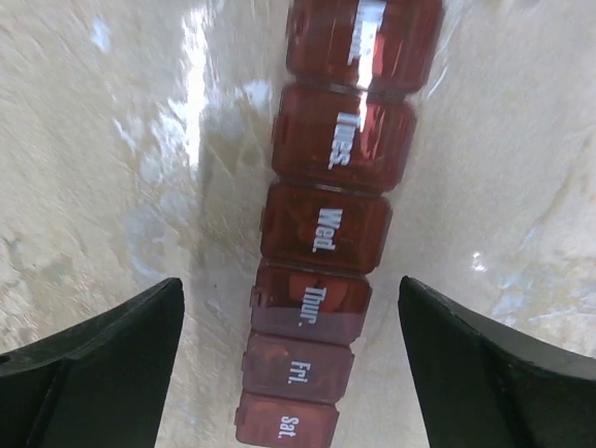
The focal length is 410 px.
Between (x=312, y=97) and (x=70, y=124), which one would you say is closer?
(x=312, y=97)

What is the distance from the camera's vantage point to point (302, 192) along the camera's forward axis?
125 mm

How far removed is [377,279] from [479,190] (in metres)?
0.050

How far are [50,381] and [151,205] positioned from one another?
94mm

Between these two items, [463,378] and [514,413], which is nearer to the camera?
[514,413]

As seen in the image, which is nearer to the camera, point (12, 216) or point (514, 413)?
point (514, 413)

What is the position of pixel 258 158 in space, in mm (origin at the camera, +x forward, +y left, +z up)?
(145, 14, 23)

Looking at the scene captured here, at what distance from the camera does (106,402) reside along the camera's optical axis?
8.5 cm

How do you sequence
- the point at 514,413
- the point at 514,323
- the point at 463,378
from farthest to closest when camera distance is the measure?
the point at 514,323 → the point at 463,378 → the point at 514,413

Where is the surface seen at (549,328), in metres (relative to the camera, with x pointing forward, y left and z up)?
(0.166, -0.104, -0.043)

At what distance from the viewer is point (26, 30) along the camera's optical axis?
0.433 ft

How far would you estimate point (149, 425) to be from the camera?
0.365ft

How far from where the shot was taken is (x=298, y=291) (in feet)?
0.451

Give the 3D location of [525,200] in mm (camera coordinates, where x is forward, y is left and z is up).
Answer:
(147, -82, 9)

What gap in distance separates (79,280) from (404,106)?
141mm

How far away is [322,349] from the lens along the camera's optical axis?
145mm

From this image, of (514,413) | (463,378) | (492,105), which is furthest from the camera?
(492,105)

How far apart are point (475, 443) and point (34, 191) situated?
0.164 metres

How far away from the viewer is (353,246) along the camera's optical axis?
0.428 ft

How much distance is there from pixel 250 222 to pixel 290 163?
39 millimetres

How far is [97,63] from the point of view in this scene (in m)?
0.135

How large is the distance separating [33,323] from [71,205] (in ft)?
0.202

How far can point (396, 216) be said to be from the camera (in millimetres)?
151
